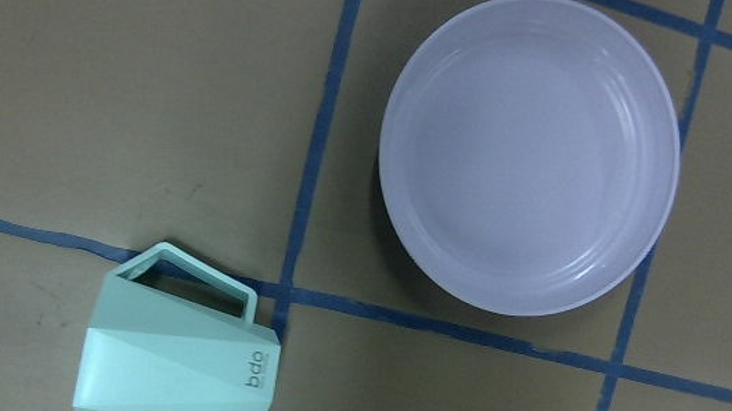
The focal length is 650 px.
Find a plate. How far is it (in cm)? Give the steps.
Location: (529, 140)
Edge pixels: (379, 154), (678, 154)
Span in pixels = 678 − 379 = 299 px
Real span ≈ 20.3 cm
Depth = focal length × real span / span in pixels = 650 × 20.3 / 299 = 44.1 cm
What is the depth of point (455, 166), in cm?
42.6
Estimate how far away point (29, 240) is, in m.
0.41
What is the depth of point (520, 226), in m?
0.44
